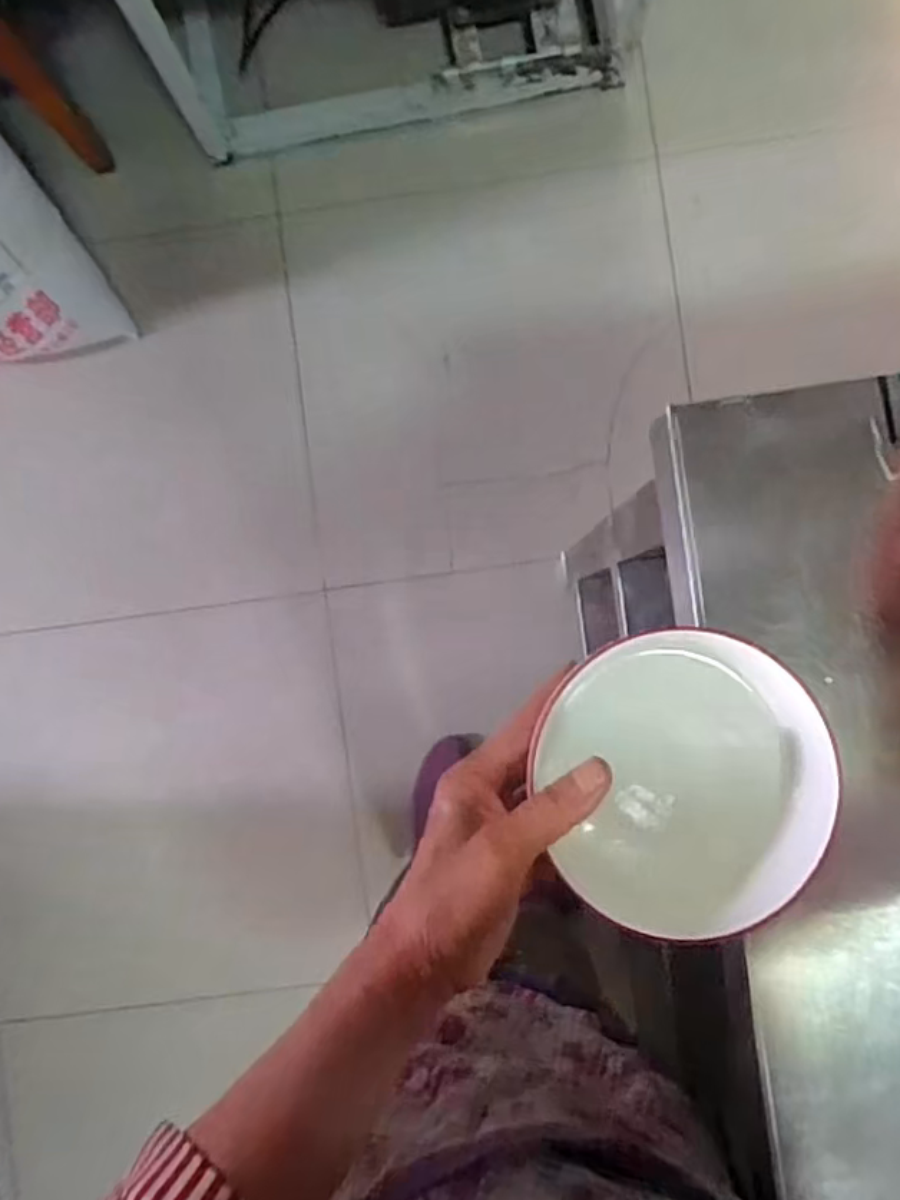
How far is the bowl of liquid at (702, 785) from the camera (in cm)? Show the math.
Edge pixels: (684, 628), (684, 943)
Actual size: about 15.2 cm
Size in the image = 943 - 628 = 315 px
Focal length: about 800 px
Depth = focal length * actual size / size in the image = 800 * 15.2 / 315 = 38.6 cm
